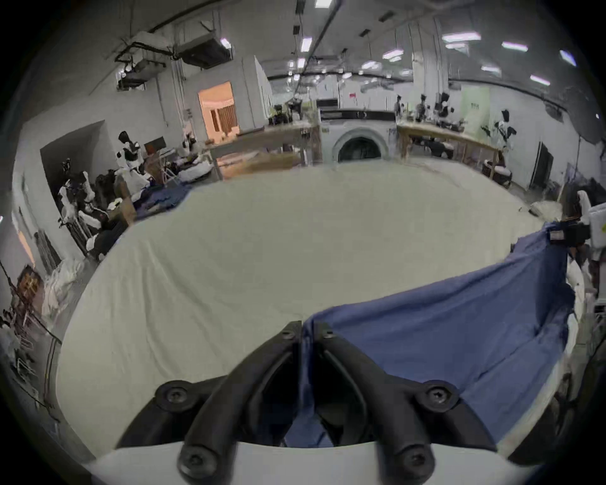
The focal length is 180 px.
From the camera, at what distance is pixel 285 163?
142.2cm

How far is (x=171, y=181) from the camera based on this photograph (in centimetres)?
326.8

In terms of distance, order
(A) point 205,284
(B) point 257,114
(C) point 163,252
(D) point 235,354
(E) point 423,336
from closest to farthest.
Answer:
(E) point 423,336 < (D) point 235,354 < (A) point 205,284 < (C) point 163,252 < (B) point 257,114

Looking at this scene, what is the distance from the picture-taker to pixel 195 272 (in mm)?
336

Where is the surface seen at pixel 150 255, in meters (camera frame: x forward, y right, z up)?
(0.395, -0.440, -0.035)

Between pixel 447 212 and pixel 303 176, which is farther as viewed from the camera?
pixel 303 176

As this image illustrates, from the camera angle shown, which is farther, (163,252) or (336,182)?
(336,182)

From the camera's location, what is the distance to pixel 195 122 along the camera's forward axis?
4244 millimetres

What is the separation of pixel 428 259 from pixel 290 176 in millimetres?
607

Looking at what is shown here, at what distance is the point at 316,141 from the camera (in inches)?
44.91

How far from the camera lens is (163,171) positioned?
3045 mm

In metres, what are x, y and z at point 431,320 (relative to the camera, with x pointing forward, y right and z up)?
(0.167, 0.153, -0.093)

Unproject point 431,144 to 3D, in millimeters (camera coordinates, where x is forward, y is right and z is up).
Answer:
(2966, 2878, 2206)

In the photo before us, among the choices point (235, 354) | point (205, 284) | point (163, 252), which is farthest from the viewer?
point (163, 252)

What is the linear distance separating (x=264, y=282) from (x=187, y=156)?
11.762 ft

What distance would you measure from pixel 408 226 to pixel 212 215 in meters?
0.565

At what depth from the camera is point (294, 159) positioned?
58.55 inches

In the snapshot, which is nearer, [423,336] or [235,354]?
[423,336]

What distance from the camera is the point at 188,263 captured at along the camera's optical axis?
35.7cm

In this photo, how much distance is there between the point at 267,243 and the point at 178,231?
1.071ft

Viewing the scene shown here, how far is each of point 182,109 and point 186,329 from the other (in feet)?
20.784

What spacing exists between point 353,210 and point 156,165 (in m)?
4.507

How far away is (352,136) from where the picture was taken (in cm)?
108.5
